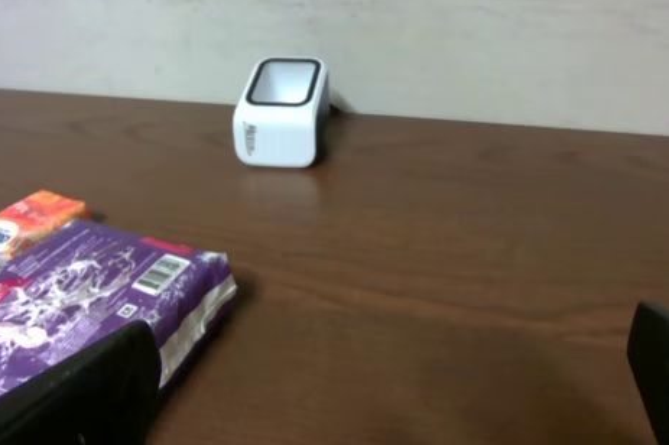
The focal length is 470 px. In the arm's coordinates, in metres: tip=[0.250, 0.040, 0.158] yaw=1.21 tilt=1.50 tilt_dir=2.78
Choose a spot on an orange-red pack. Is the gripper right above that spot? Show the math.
Orange-red pack: at (20, 226)
Spot straight below the gripper: below the picture
Error right in the picture ≈ -0.285 m
Error up in the picture ≈ 0.237 m
Picture right, in the arm's axes = (cos(yaw), sin(yaw)) = (cos(1.21), sin(1.21)) = (0.353, 0.936)
Picture up, in the arm's axes = (-sin(yaw), cos(yaw)) = (-0.936, 0.353)
Move = error right · picture right + error up · picture up = -0.285 · (0.353, 0.936) + 0.237 · (-0.936, 0.353) = (-0.322, -0.183) m
Goal = tip + move = (0.250, 0.040) + (-0.322, -0.183) = (-0.072, -0.143) m
Distance to move = √((-0.322)² + (-0.183)²) = 0.370 m
Lined up (within 0.02 m)? 0.370 ≥ 0.02, so no
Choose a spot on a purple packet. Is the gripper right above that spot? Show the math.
Purple packet: at (101, 278)
Spot straight below the gripper: below the picture
Error right in the picture ≈ -0.161 m
Error up in the picture ≈ 0.140 m
Picture right, in the arm's axes = (cos(yaw), sin(yaw)) = (cos(1.21), sin(1.21)) = (0.353, 0.936)
Picture up, in the arm's axes = (-sin(yaw), cos(yaw)) = (-0.936, 0.353)
Move = error right · picture right + error up · picture up = -0.161 · (0.353, 0.936) + 0.140 · (-0.936, 0.353) = (-0.188, -0.101) m
Goal = tip + move = (0.250, 0.040) + (-0.188, -0.101) = (0.062, -0.061) m
Distance to move = √((-0.188)² + (-0.101)²) = 0.213 m
Lined up (within 0.02 m)? 0.213 ≥ 0.02, so no
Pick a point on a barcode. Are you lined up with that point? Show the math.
Barcode: at (169, 266)
Spot straight below the gripper: below the picture
Error right in the picture ≈ -0.128 m
Error up in the picture ≈ 0.156 m
Picture right, in the arm's axes = (cos(yaw), sin(yaw)) = (cos(1.21), sin(1.21)) = (0.353, 0.936)
Picture up, in the arm's axes = (-sin(yaw), cos(yaw)) = (-0.936, 0.353)
Move = error right · picture right + error up · picture up = -0.128 · (0.353, 0.936) + 0.156 · (-0.936, 0.353) = (-0.191, -0.065) m
Goal = tip + move = (0.250, 0.040) + (-0.191, -0.065) = (0.059, -0.025) m
Distance to move = √((-0.191)² + (-0.065)²) = 0.202 m
Lined up (within 0.02 m)? 0.202 ≥ 0.02, so no
